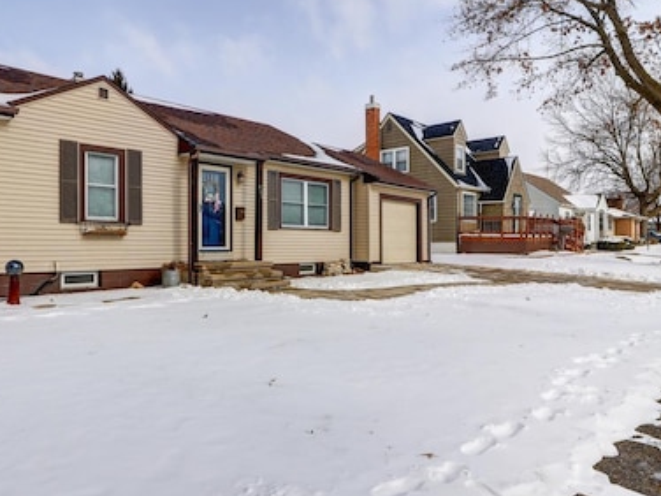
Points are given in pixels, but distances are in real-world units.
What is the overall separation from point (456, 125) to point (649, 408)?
80.3ft

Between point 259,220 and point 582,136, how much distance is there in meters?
33.0

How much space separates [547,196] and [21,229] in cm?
3509

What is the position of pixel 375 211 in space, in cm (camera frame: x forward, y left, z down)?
(1431, -121, -103)

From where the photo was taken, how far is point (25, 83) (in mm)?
9610

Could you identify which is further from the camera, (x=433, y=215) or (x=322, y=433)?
(x=433, y=215)

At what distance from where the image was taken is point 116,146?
354 inches

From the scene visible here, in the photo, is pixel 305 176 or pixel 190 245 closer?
pixel 190 245

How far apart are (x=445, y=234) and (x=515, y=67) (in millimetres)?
9658

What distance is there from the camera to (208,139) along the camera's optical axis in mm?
10833

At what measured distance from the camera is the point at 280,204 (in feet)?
38.6

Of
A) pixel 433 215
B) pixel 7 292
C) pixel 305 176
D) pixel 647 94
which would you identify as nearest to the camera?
pixel 7 292

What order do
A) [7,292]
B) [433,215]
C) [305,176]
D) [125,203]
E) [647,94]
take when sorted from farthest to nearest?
[433,215] → [647,94] → [305,176] → [125,203] → [7,292]

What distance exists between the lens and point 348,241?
13.8 meters

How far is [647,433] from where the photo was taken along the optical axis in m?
3.15

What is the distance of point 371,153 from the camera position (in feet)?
73.8

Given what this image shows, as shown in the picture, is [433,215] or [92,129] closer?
[92,129]

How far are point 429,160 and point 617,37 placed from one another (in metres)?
10.0

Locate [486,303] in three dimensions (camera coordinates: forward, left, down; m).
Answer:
(8.20, -2.42, 0.88)

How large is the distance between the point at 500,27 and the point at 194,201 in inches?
484

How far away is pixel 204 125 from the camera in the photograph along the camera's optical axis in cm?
1221

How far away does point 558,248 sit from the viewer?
24.2m

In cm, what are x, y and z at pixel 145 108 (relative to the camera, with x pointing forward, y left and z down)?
(955, 373, -281)
